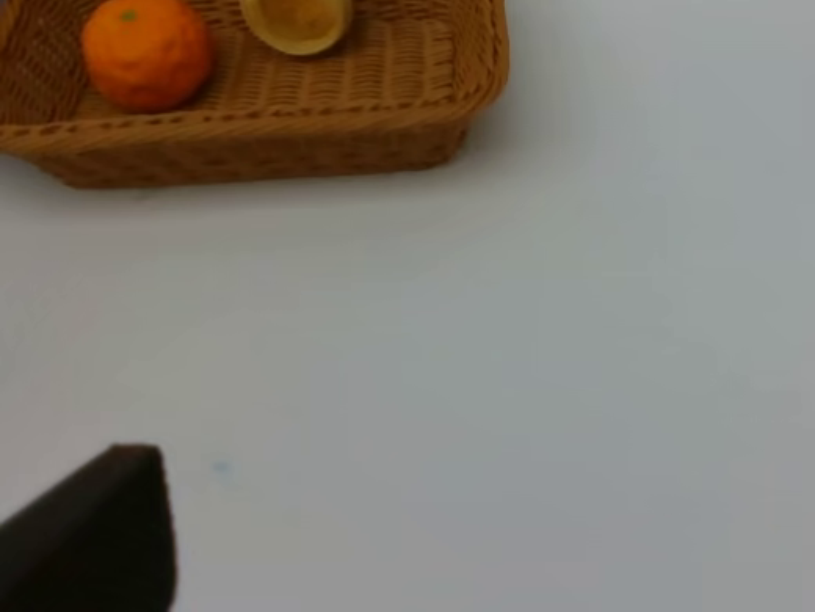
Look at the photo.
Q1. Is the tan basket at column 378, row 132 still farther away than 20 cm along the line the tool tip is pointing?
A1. Yes.

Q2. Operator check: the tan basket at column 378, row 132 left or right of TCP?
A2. I'd say left.

